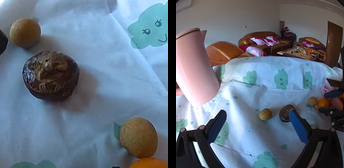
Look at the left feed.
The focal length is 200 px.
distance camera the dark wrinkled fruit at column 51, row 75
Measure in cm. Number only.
13.5
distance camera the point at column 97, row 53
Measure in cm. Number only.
17.2
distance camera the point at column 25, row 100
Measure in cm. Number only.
14.7
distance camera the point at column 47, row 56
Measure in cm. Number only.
14.2
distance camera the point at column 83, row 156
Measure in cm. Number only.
13.0
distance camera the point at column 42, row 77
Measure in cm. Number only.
13.4
